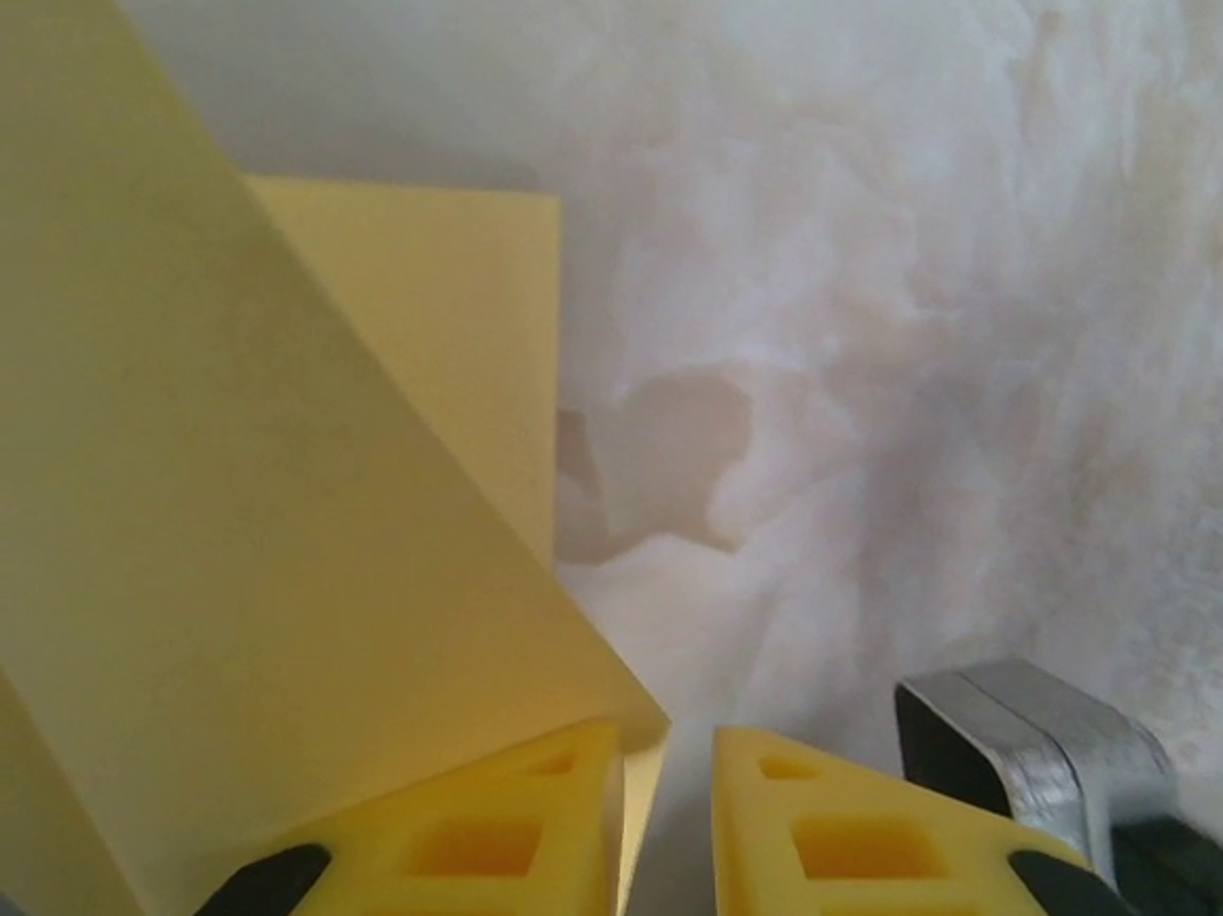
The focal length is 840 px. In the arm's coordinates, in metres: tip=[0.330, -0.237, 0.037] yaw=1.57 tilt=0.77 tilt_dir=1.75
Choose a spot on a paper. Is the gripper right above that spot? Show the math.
Paper: at (276, 612)
Spot straight below the gripper: (651, 750)
Gap right in the picture ~ -0.036 m
Gap up in the picture ~ 0.030 m
Picture right, in the arm's axes = (cos(yaw), sin(yaw)) = (cos(1.57), sin(1.57)) = (0.001, 1.000)
Picture up, in the arm's axes = (-sin(yaw), cos(yaw)) = (-1.000, 0.001)
Move = gap right * picture right + gap up * picture up = -0.036 * (0.001, 1.000) + 0.030 * (-1.000, 0.001) = (-0.030, -0.036) m
Goal = tip + move = (0.330, -0.237) + (-0.030, -0.036) = (0.300, -0.273) m
Length of the move = sqrt((-0.030)**2 + (-0.036)**2) = 0.047 m
Lined up (within 0.02 m)? 0.047 >= 0.02, so no
